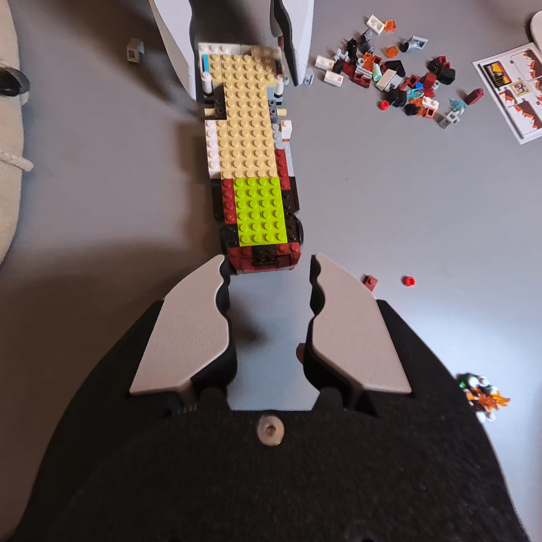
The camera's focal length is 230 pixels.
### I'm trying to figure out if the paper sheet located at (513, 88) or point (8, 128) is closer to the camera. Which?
Point (8, 128) is in front.

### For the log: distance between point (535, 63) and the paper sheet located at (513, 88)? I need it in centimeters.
That's roughly 4.4 centimeters.

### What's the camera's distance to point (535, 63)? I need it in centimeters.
Point (535, 63) sits about 24.1 centimeters away.

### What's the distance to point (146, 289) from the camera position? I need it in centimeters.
Around 15.9 centimeters.

